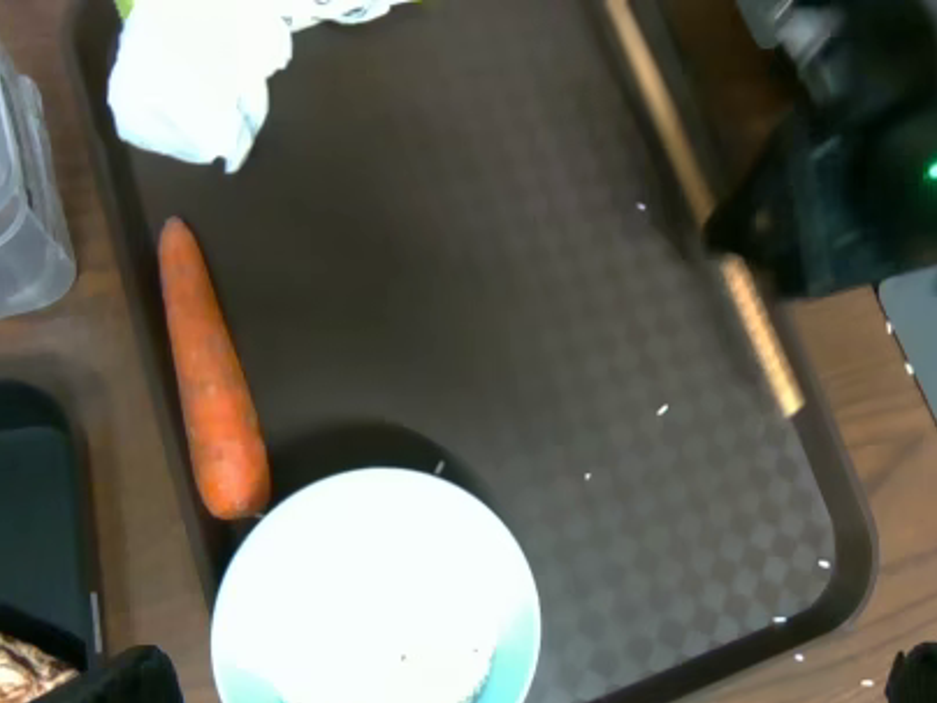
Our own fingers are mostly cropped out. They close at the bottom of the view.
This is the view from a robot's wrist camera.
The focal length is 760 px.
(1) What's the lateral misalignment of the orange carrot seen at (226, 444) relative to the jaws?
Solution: That's 5 in to the left.
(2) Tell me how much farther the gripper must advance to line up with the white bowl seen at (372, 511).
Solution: Approximately 7 in.
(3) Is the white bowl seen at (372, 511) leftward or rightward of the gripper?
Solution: My answer: left.
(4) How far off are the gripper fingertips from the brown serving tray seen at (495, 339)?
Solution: The brown serving tray seen at (495, 339) is 11 in away.
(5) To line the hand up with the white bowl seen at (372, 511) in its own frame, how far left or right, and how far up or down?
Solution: The alignment correction needed for the white bowl seen at (372, 511) in the gripper frame is 3 in to the left and 4 in down.
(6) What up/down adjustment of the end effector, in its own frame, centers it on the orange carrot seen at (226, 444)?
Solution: In the gripper frame, the vertical correction needed to align with the orange carrot seen at (226, 444) is 3 in down.
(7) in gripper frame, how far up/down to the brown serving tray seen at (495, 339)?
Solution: In the gripper's frame, the vertical correction needed to align with the brown serving tray seen at (495, 339) is 2 in down.
